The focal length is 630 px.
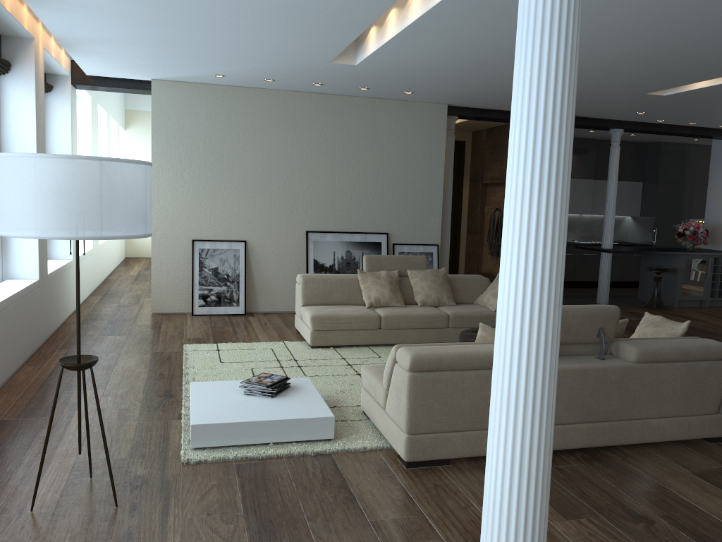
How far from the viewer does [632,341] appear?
13.9ft

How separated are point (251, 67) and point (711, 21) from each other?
4.47 meters

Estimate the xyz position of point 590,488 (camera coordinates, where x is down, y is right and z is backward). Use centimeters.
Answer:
(124, 131, -357)

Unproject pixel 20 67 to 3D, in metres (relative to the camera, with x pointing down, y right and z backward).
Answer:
(-1.95, -3.26, -5.98)

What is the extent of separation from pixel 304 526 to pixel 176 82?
21.1ft

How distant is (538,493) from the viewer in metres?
1.69

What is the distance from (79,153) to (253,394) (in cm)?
685

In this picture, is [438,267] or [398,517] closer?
[398,517]

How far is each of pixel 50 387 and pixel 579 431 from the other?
13.2 ft

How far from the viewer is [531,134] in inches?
62.5

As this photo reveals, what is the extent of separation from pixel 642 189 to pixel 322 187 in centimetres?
791

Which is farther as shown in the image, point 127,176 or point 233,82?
point 233,82

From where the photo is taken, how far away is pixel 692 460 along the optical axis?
4.02 meters

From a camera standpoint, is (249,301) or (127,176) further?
(249,301)

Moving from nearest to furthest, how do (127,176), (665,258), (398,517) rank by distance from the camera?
1. (127,176)
2. (398,517)
3. (665,258)

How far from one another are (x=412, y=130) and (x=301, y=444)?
586cm

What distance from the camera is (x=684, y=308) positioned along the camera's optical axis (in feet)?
34.1

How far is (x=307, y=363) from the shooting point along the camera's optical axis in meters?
5.97

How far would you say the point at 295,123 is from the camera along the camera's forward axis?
27.5ft

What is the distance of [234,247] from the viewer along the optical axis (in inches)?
329

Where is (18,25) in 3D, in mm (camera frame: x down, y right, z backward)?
(-2163, -3013, -5504)

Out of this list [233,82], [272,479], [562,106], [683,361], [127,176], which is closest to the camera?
[562,106]

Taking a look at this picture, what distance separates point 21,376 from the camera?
527 cm
